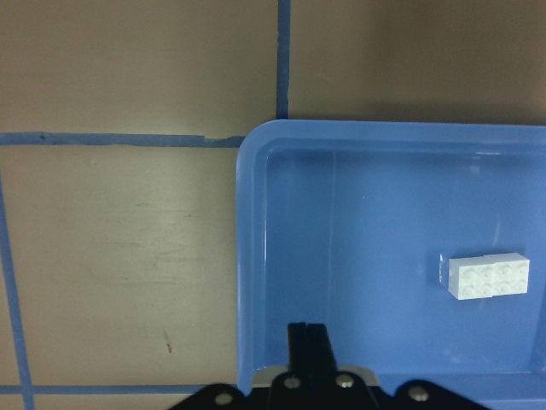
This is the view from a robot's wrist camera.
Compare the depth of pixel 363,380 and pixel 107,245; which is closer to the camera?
pixel 363,380
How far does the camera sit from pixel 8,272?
34.8 centimeters
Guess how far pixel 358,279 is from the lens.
36.3 centimeters
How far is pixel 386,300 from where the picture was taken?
36.9 centimeters
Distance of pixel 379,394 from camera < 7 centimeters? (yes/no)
no
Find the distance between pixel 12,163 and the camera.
32.6 centimeters
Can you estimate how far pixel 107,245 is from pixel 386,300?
25.8 centimeters
